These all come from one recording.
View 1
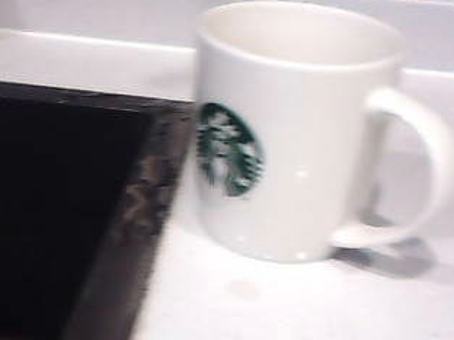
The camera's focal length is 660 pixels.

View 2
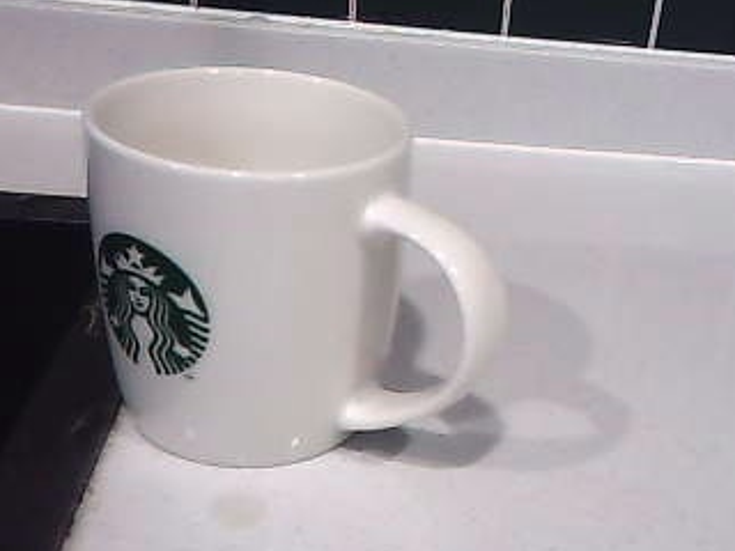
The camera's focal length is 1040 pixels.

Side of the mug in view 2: left.
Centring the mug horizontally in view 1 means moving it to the left.
